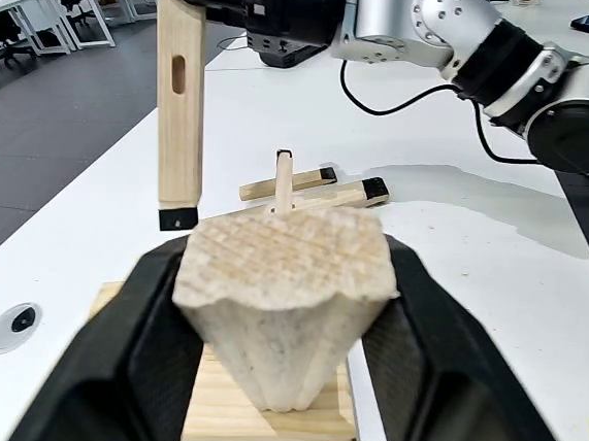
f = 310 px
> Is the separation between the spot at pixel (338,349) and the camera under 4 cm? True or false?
False.
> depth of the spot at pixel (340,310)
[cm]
Approx. 6.5 cm.
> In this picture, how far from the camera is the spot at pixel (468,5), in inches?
Approx. 10.0 in.
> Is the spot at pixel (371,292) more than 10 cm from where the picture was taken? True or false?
False.
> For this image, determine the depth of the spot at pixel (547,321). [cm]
Approx. 24.3 cm.
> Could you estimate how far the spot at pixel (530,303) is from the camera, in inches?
Approx. 10.1 in.
